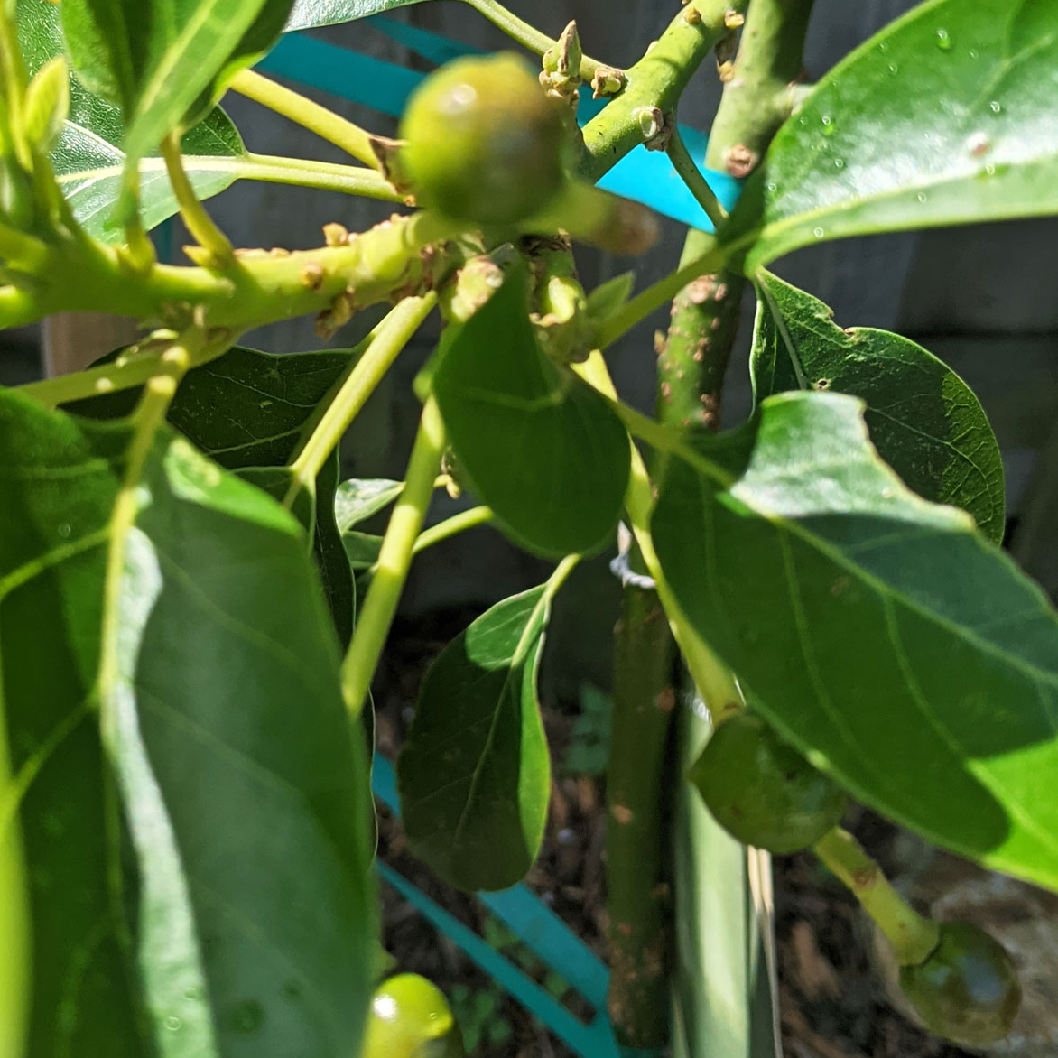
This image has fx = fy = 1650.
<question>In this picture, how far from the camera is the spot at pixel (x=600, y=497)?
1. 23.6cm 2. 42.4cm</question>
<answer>1</answer>
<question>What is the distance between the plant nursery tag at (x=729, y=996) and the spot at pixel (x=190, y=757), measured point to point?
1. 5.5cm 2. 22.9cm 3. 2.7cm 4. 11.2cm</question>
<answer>2</answer>
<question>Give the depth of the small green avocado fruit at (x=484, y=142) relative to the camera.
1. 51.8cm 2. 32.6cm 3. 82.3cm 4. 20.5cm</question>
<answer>4</answer>
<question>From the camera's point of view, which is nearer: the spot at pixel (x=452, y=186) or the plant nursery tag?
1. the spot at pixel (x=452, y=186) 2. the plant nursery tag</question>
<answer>1</answer>
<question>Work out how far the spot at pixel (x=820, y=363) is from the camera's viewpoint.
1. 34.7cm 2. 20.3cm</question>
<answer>1</answer>
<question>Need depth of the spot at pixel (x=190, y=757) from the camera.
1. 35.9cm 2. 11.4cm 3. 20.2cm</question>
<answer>3</answer>
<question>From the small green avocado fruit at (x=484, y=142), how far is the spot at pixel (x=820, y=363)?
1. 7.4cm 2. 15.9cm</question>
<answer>2</answer>
